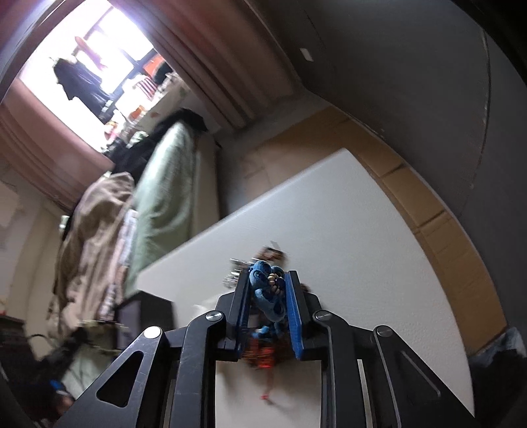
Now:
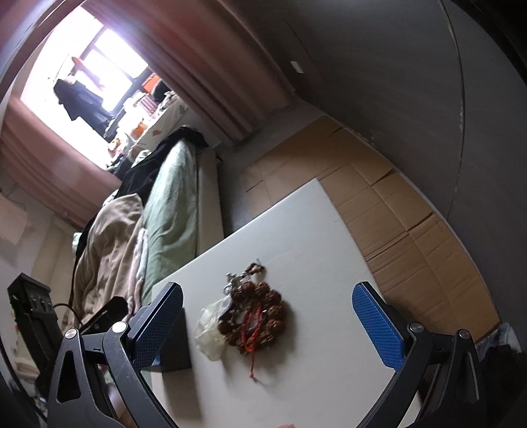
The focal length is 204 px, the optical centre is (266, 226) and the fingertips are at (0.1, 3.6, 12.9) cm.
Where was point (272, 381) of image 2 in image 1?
[294, 404]
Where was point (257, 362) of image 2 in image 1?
[272, 379]
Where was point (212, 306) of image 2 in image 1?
[208, 302]
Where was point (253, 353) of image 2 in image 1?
[269, 368]
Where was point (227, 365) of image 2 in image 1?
[231, 380]
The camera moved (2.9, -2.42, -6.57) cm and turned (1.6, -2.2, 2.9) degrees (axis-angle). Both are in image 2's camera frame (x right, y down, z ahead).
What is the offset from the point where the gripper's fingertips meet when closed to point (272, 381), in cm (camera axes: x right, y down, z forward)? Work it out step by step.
In image 1: (294, 404)
Lens distortion: too large to triangulate
Estimated depth ≈ 18.1 cm
Right of the camera ≈ 0.7 cm
Down from the camera ≈ 17.4 cm
From the fingertips = (right, down, depth) - fingertips = (0.7, 17.4, 18.1) - (0.1, 3.6, 12.9) = (0.6, 13.8, 5.2) cm
Would the fingertips close on that exact spot? no
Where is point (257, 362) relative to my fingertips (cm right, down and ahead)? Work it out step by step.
In image 1: (272, 379)
Lens distortion: too large to triangulate
Estimated depth ≈ 20.4 cm
Right of the camera ≈ -1.1 cm
Down from the camera ≈ 16.2 cm
From the fingertips = (right, down, depth) - fingertips = (-1.1, 16.2, 20.4) - (0.1, 3.6, 12.9) = (-1.2, 12.6, 7.5) cm
Would the fingertips close on that exact spot? no
